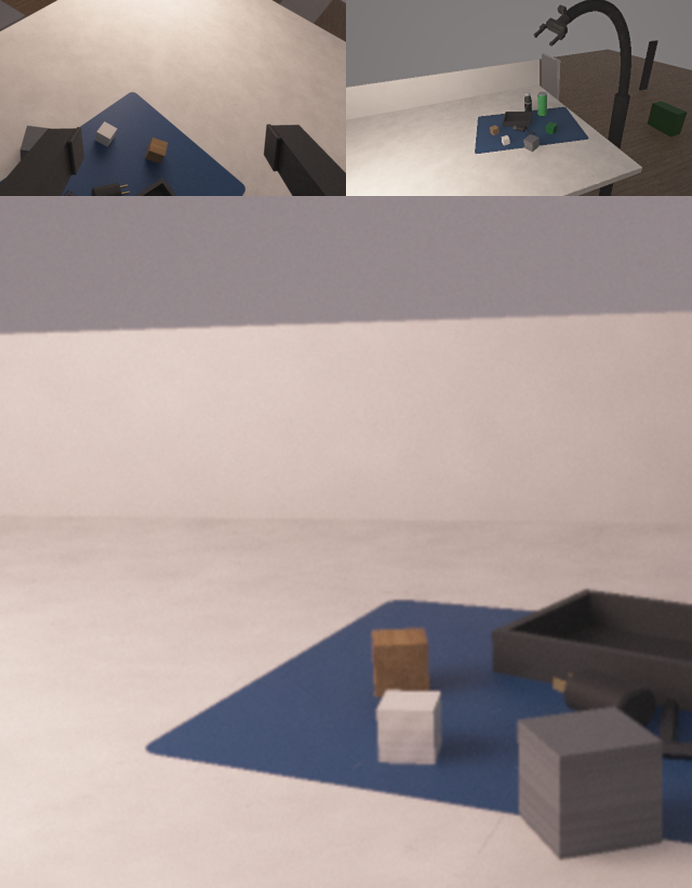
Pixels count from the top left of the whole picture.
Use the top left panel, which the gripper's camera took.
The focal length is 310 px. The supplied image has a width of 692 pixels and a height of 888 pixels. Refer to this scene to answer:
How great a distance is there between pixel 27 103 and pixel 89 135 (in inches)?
5.52

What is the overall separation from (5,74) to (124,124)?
0.267m

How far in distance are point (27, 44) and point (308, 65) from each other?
87.7 centimetres

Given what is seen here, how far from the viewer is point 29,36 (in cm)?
73.5

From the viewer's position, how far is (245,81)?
0.898 metres

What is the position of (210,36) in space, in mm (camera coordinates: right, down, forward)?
(118, -194, 987)

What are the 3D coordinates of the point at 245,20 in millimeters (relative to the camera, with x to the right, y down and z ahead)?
(260, -279, 1126)

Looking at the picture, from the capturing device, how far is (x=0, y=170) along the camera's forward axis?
20.62 inches

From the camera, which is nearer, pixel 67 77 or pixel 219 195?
pixel 219 195

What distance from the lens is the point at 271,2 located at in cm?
129.4

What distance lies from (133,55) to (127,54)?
14 millimetres

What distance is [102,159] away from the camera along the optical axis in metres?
0.597

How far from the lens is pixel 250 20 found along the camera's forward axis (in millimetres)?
1138

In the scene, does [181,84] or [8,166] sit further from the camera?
[181,84]

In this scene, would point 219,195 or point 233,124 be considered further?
point 233,124

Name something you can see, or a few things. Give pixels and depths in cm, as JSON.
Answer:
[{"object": "charger", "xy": [109, 190], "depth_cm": 53.9}, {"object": "cube", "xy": [105, 134], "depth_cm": 60.0}, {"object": "block", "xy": [156, 151], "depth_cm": 60.9}]

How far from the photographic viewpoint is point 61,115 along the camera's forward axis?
0.630 m

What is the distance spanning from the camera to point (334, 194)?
92 mm
